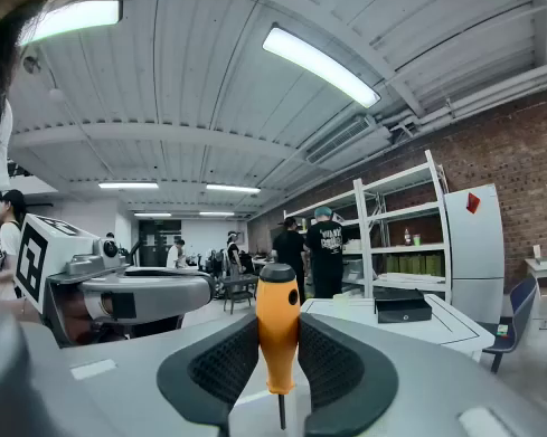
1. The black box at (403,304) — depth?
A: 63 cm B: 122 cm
A
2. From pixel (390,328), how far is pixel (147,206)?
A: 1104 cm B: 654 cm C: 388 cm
B
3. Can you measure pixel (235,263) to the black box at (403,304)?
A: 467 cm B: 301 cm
B
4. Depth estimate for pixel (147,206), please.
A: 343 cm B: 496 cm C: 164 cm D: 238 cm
B
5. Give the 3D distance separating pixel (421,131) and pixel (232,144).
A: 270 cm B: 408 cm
A
